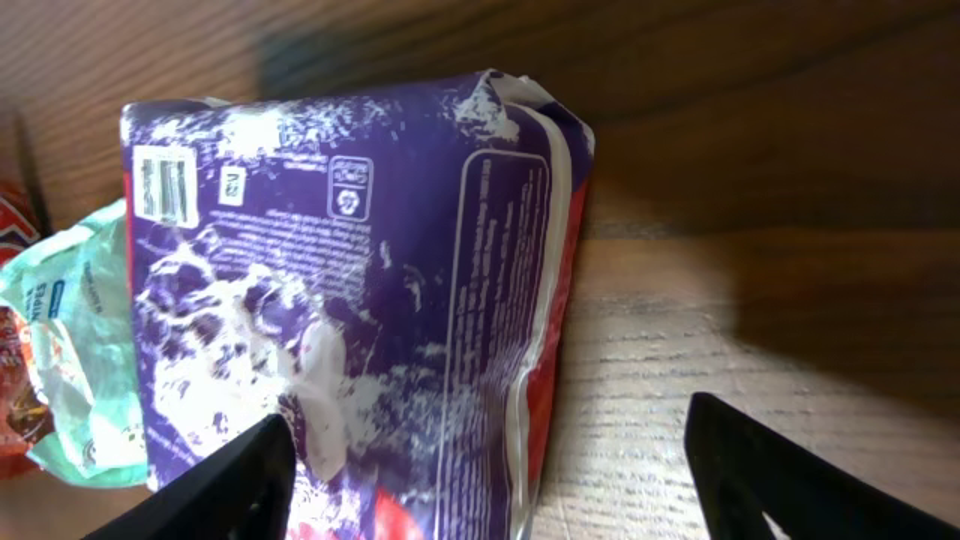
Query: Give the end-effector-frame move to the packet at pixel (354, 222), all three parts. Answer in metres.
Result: left by 0.022, then up by 0.042, then forward by 0.012
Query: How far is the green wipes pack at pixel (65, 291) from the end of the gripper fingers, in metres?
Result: 0.195
